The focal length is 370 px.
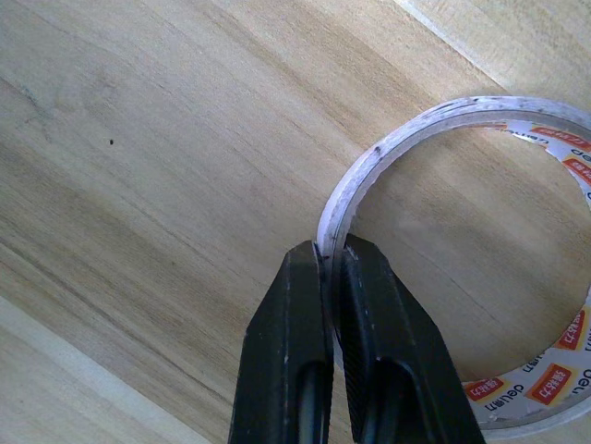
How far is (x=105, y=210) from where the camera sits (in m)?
0.111

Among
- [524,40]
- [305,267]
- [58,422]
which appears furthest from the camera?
[58,422]

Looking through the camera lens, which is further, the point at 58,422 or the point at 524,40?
the point at 58,422

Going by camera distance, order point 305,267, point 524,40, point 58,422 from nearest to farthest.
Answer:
1. point 305,267
2. point 524,40
3. point 58,422

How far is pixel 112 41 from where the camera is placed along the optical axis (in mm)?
104

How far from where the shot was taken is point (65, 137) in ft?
0.356

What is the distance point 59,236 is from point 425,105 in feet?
0.386

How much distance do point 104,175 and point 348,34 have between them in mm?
83

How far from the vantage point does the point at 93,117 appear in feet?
0.353

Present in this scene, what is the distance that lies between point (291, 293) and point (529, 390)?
81mm

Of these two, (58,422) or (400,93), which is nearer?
(400,93)

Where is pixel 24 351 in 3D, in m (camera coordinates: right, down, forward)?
(-0.092, 0.045, 0.123)

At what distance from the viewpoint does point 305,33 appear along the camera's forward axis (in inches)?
4.02

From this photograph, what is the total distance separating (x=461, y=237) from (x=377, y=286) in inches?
1.92

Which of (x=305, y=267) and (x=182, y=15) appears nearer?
(x=305, y=267)

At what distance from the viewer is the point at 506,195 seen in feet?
0.337

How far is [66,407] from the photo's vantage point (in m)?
0.127

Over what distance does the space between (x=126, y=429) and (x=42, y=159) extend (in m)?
0.095

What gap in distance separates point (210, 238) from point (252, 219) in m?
0.014

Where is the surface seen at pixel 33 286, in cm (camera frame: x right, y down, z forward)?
(-8.4, 2.1, 11.7)

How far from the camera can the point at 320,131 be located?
0.347ft

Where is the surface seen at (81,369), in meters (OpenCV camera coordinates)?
(-0.071, 0.051, 0.122)

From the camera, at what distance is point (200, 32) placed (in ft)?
0.338
